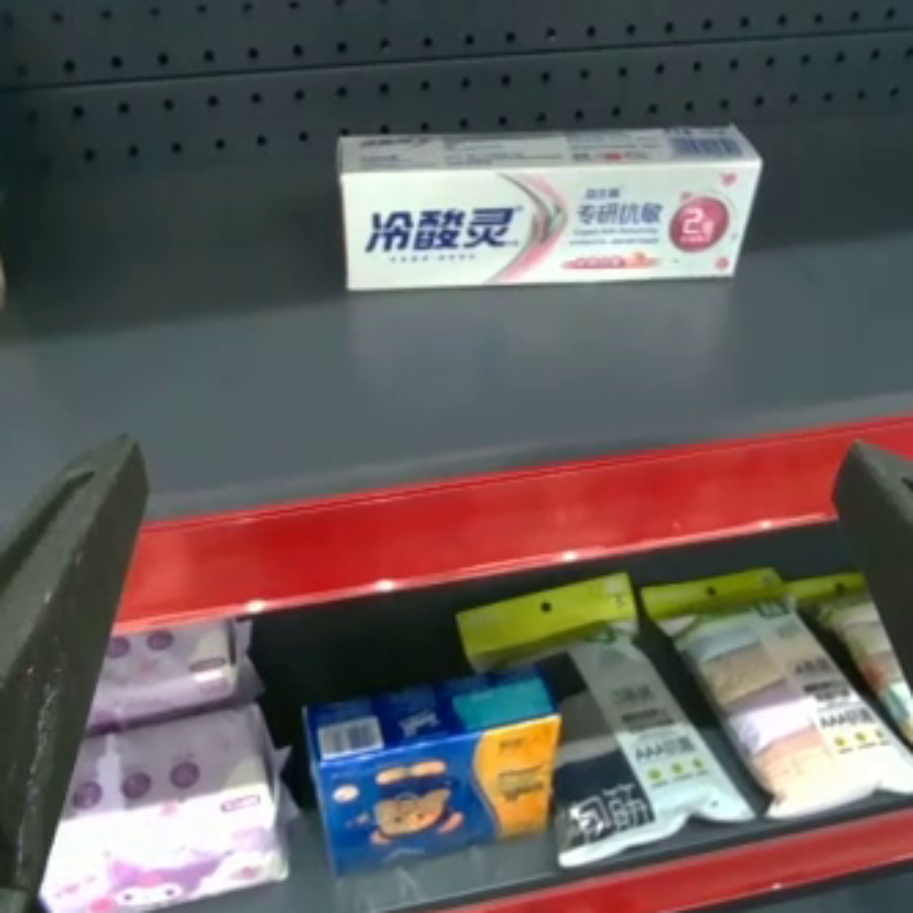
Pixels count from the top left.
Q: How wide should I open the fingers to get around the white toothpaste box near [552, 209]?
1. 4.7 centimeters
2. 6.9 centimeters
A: 2
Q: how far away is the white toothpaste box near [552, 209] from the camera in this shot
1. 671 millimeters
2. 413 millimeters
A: 2
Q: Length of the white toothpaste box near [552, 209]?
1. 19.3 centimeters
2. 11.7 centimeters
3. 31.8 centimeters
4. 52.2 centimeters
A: 1
